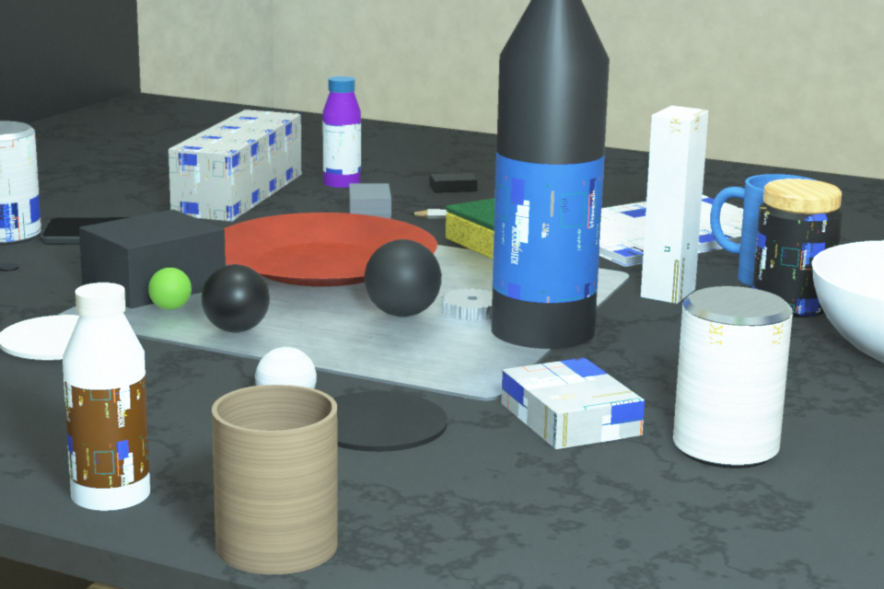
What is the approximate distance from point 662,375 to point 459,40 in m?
3.312

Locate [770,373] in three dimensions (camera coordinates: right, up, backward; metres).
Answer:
(0.221, -0.053, -1.056)

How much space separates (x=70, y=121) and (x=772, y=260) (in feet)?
3.521

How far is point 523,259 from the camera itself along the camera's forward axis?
126.7 centimetres

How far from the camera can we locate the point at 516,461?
1.081 metres

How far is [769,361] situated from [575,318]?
0.258 meters

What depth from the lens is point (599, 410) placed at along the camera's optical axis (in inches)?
43.49

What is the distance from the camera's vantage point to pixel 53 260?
1495mm

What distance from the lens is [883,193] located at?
179.6cm

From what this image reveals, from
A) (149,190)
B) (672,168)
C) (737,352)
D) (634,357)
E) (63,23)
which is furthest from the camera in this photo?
(63,23)

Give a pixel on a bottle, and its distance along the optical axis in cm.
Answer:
(342, 134), 175.8 cm

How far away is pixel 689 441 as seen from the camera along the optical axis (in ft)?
3.553

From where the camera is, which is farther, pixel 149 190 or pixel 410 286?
pixel 149 190

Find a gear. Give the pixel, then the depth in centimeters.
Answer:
(468, 304), 135.3 centimeters

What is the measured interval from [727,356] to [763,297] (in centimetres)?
6.0

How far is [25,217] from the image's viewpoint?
5.055 feet

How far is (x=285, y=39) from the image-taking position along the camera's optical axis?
15.894 feet

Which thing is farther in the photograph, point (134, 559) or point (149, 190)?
point (149, 190)

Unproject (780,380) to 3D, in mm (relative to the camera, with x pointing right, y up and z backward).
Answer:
(230, -59, -1067)
